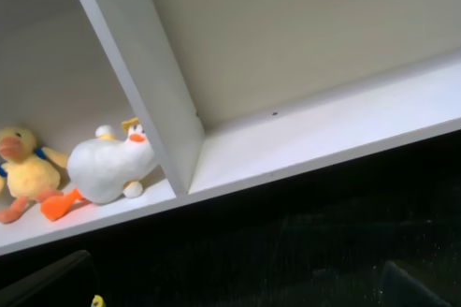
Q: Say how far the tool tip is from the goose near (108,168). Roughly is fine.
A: 11 inches
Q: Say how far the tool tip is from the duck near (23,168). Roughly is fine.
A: 17 inches
